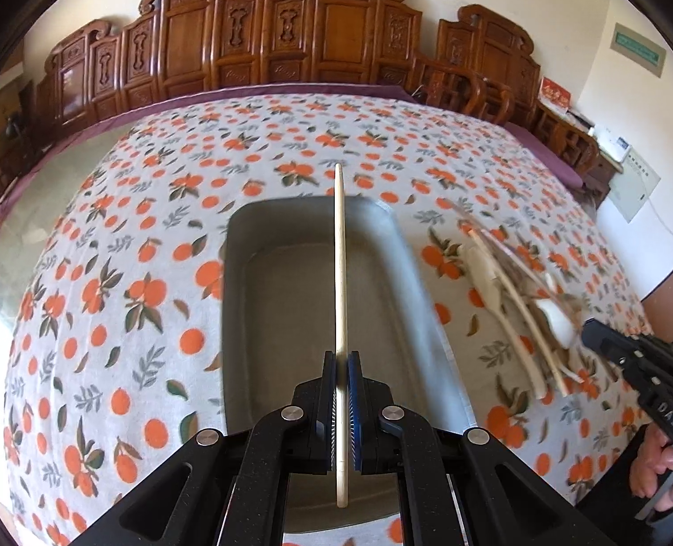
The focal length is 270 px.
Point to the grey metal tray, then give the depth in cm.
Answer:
(272, 310), 20.2 cm

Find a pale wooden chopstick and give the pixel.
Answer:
[339,265]

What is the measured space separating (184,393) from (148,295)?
96mm

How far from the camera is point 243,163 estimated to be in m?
0.326

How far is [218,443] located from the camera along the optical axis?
0.204 ft

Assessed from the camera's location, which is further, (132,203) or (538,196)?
(538,196)

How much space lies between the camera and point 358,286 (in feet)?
0.727

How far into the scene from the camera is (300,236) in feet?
0.760

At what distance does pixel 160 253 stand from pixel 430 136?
0.477 meters

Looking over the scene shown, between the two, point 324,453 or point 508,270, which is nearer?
point 324,453

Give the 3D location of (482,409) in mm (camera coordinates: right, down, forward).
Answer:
(112, 103, 168)

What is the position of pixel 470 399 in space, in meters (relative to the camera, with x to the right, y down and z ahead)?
(0.102, 0.094, 0.173)

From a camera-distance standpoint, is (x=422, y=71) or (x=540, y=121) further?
(x=540, y=121)

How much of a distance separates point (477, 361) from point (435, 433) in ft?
0.501

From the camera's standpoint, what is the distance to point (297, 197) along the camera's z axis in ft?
0.668

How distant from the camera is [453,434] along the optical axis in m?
0.070

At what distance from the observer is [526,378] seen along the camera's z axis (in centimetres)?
18.5

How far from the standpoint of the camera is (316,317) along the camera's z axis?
202 mm

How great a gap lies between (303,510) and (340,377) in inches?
3.91
